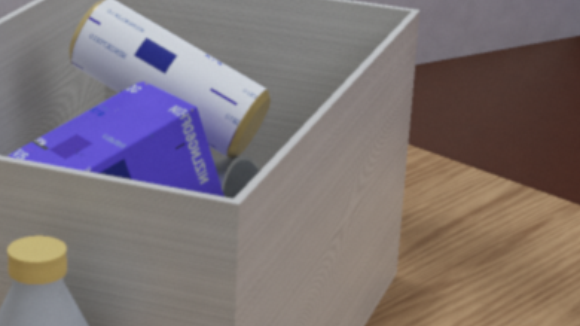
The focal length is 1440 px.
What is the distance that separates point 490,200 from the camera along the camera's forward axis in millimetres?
1305

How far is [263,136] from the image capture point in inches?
45.12

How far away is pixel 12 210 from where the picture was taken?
0.79m

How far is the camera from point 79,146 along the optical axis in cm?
89.8

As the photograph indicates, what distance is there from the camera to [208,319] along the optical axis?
0.77m

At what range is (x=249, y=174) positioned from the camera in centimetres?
100.8
